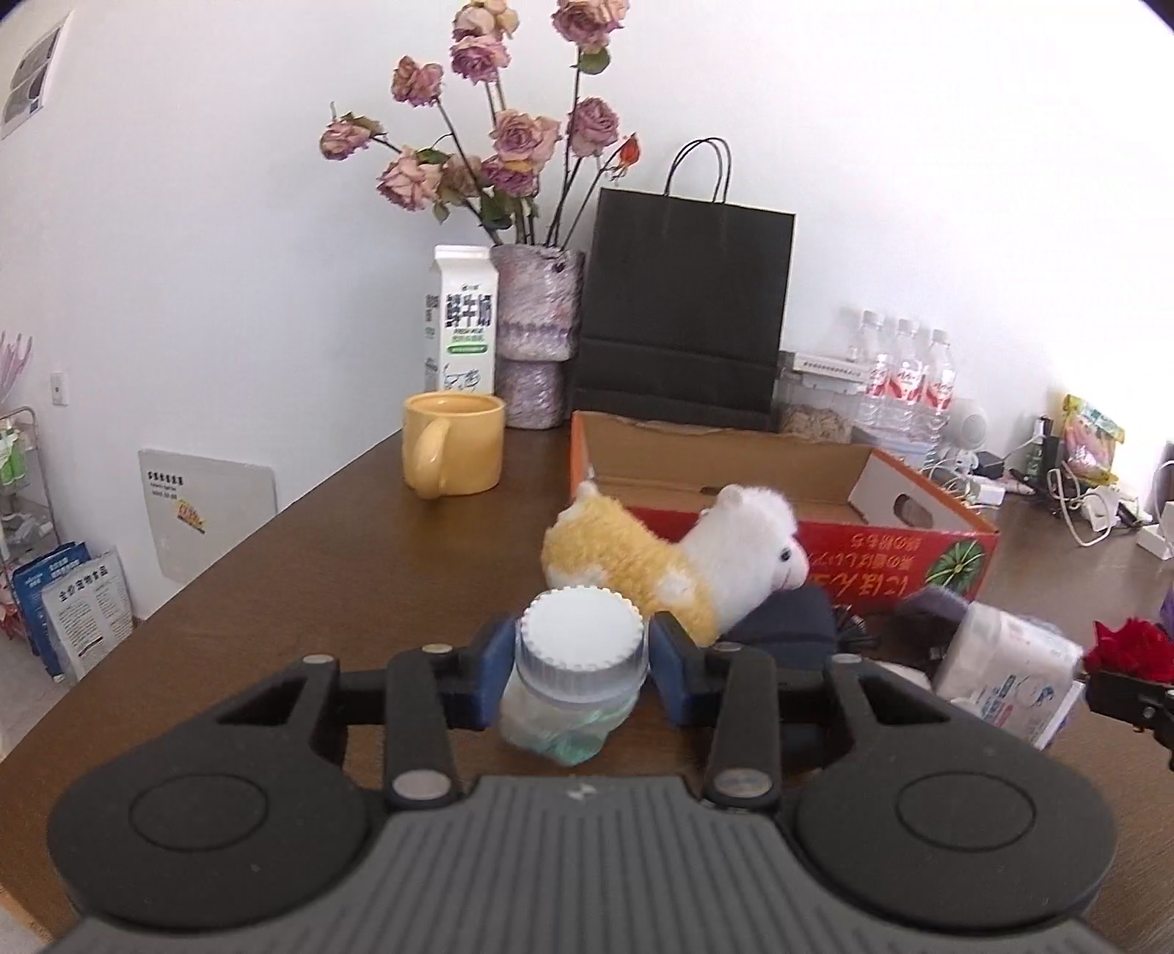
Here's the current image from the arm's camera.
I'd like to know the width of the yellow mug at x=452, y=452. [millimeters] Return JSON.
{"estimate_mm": 95}
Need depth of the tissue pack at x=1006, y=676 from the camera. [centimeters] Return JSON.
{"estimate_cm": 21.0}
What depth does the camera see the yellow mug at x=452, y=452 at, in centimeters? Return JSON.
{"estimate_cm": 47.1}
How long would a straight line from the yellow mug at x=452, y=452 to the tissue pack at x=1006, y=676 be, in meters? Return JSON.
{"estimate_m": 0.445}
